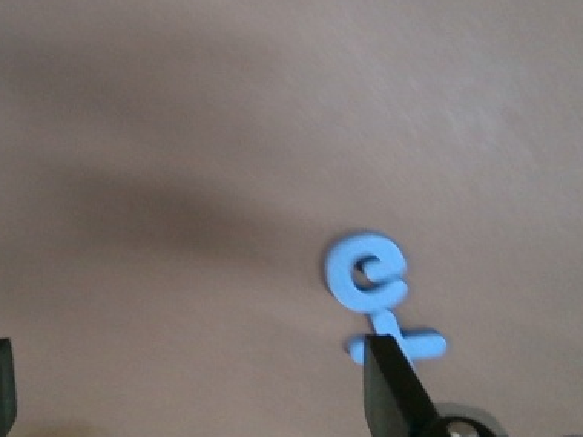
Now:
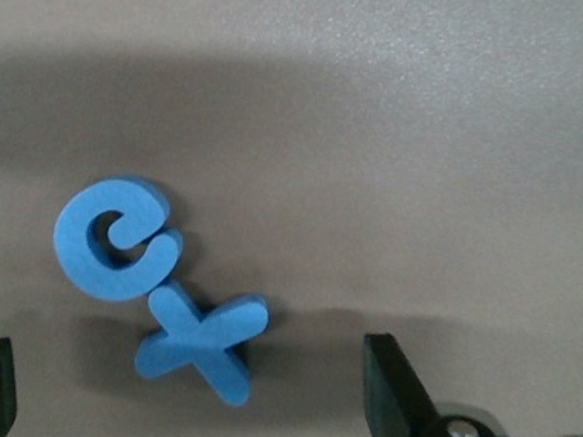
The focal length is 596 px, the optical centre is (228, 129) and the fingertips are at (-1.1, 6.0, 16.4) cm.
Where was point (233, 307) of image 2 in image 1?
[426, 335]
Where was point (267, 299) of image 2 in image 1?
[443, 334]
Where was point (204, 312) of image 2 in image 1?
[399, 331]
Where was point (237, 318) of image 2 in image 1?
[427, 342]
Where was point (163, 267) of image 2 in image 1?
[392, 299]
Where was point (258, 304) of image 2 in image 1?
[439, 336]
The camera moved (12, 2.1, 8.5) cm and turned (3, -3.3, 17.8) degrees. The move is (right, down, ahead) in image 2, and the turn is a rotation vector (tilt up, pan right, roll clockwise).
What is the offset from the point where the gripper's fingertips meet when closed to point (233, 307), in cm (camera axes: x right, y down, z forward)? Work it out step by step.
In image 1: (426, 335)
Lens distortion: small
Without the rotation = (426, 335) rotated by (-3, 3.3, -17.8) degrees = (529, 296)
Disparity in x = 529 - 233 = 296 px
Pixels from centre = 529 - 228 = 301 px
Depth = (focal length * move right - pixels from centre * move ahead) / disparity = (596 * 12 - 301 * 8.5) / 296 = (7152 - 2558.5) / 296 = 4593.5 / 296 = 15.5 cm
Right of the camera = (x - centre x) * depth / focal length = (233 - 228) * 15.5 / 596 = 0.1 cm
Down from the camera = (y - centre y) * depth / focal length = (307 - 129) * 15.5 / 596 = 4.6 cm
Offset = (right, down, depth) - fingertips = (0.1, 4.6, 15.5) - (-1.1, 6.0, 16.4) = (1.2, -1.4, -0.9) cm
Between the fingers? maybe
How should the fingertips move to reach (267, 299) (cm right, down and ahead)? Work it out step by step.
In image 1: (443, 334)
Lens distortion: small
Without the rotation = (443, 334) rotated by (-3, 3.3, -17.8) degrees = (546, 290)
Disparity in x = 546 - 267 = 279 px
Pixels from centre = 546 - 228 = 318 px
Depth = (focal length * move right - pixels from centre * move ahead) / disparity = (596 * 12 - 318 * 8.5) / 279 = (7152 - 2703) / 279 = 4449 / 279 = 15.9 cm
Right of the camera = (x - centre x) * depth / focal length = (267 - 228) * 15.9 / 596 = 1.0 cm
Down from the camera = (y - centre y) * depth / focal length = (299 - 129) * 15.9 / 596 = 4.5 cm
Offset = (right, down, depth) - fingertips = (1.0, 4.5, 15.9) - (-1.1, 6.0, 16.4) = (2.1, -1.5, -0.5) cm
Between the fingers? maybe
